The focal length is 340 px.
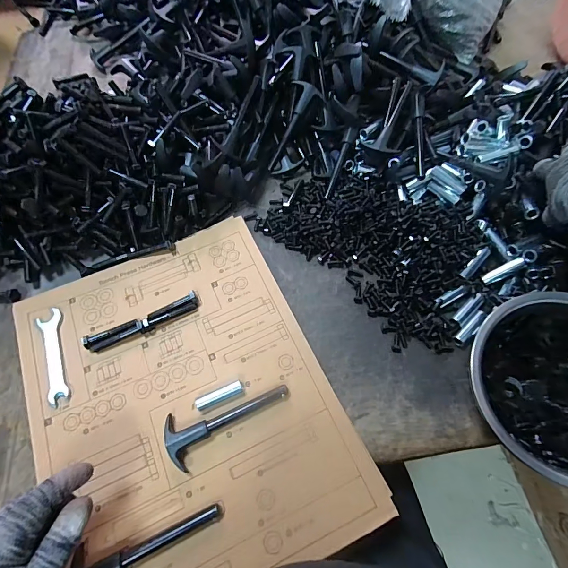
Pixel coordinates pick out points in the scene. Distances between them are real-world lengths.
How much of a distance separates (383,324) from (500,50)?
0.672 meters

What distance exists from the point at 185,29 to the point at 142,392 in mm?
612

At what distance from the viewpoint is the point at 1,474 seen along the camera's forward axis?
13.98 inches

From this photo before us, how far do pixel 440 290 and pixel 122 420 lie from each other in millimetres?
389

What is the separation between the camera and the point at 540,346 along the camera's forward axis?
37.3 cm

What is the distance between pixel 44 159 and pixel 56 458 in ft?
1.096

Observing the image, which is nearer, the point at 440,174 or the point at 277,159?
the point at 440,174

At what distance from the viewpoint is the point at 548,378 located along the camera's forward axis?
1.179ft

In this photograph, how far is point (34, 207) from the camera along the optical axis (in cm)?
41.5

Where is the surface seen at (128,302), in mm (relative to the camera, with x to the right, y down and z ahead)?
(-191, 23, 422)

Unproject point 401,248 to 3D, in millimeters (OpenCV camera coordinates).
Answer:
(152, -46, 443)

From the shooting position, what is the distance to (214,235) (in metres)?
0.462

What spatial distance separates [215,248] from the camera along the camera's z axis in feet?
1.480

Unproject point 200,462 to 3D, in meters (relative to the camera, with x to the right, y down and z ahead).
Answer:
(-0.084, 0.178, 0.342)

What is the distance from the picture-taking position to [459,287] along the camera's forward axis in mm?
427

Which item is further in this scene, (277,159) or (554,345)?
(277,159)

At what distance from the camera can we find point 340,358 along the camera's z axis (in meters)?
0.402

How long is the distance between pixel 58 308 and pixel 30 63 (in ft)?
1.807

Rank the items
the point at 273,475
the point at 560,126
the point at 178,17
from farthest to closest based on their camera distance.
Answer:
1. the point at 178,17
2. the point at 560,126
3. the point at 273,475

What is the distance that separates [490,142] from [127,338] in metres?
0.526

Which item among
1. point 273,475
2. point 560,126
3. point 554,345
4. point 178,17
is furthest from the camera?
point 178,17

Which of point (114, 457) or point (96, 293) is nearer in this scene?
point (114, 457)

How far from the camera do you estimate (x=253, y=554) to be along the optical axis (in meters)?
0.309
